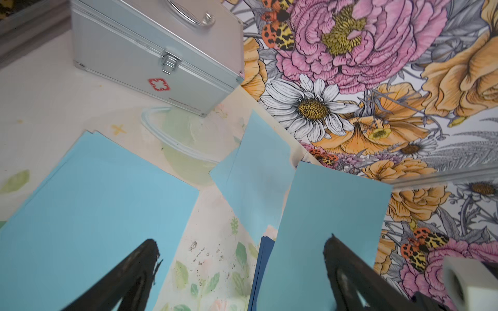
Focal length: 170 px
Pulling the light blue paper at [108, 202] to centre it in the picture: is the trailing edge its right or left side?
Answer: Left.
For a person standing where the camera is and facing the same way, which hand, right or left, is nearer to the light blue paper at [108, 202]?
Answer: Left.
